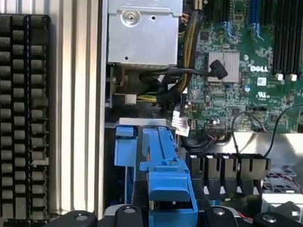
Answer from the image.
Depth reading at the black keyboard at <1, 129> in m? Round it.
0.39 meters
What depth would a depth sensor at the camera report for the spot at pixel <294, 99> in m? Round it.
0.43 meters
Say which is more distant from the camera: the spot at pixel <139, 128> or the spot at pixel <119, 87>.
The spot at pixel <119, 87>
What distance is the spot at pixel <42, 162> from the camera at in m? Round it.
0.40 meters
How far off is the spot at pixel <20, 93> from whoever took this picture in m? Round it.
0.38 meters
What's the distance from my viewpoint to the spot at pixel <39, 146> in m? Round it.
0.39 meters
